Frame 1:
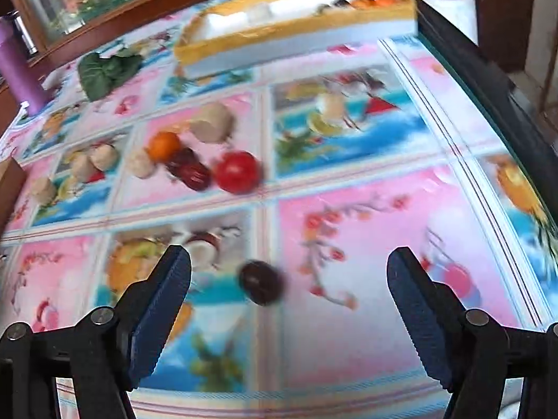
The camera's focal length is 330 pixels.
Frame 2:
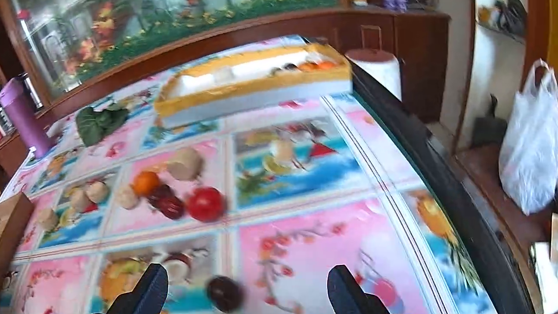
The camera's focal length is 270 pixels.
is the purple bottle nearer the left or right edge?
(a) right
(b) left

b

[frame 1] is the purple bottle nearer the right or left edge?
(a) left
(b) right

a

